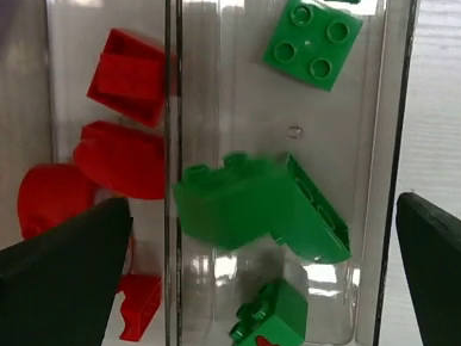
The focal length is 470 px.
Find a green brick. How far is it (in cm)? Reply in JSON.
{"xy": [315, 36], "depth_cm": 19.1}
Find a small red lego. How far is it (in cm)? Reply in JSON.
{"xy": [142, 290], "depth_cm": 23.1}
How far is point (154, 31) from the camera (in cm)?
21.6
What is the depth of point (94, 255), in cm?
12.2
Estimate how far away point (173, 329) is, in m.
0.182
